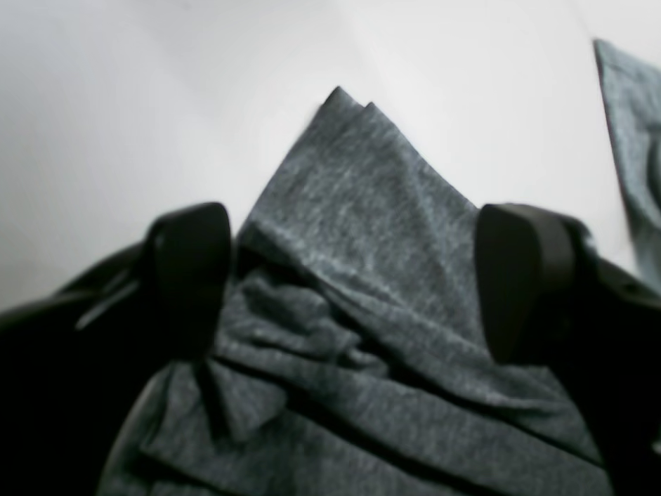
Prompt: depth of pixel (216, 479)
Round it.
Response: 5 inches

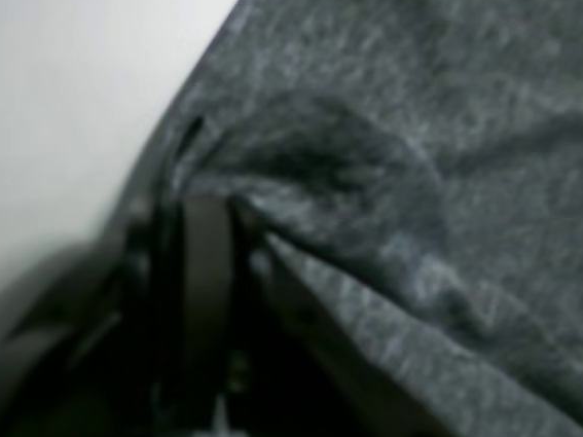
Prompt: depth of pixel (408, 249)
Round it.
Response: 6 inches

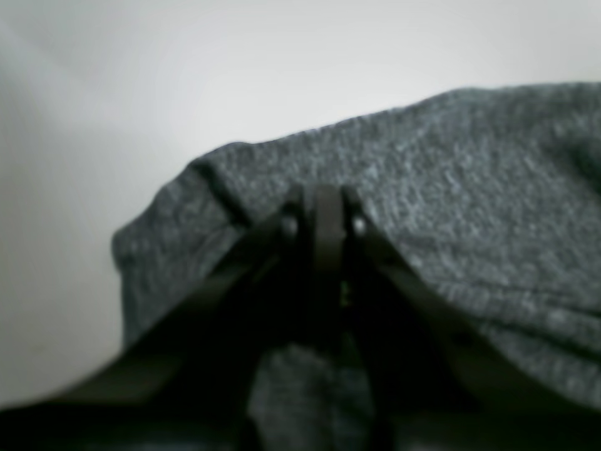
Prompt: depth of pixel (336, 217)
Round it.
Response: 4 inches

